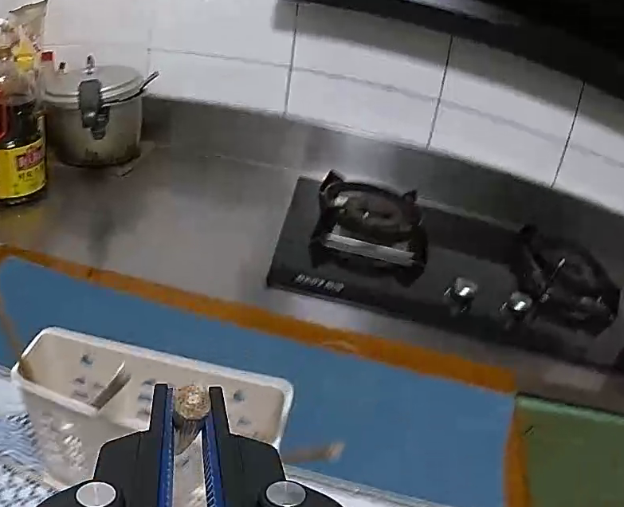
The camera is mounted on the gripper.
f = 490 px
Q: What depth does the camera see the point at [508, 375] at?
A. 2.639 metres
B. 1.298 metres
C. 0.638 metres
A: C
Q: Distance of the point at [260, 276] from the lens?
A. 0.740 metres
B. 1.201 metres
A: A
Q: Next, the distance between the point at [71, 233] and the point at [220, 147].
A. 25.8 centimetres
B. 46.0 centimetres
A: B
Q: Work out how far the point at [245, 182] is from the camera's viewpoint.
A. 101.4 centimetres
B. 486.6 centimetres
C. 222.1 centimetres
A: A
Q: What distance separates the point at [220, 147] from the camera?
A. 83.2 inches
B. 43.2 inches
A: B
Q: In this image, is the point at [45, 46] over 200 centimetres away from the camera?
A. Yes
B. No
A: B
